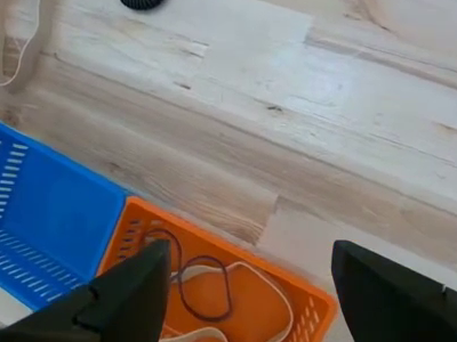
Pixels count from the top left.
**For the hand to aim right at the orange basket @ x=229, y=315, up or down according to its camera?
[a] up
[b] down**
[b]

**what depth is the orange basket @ x=229, y=315 at
[a] 0.572 m
[b] 0.291 m**
[b]

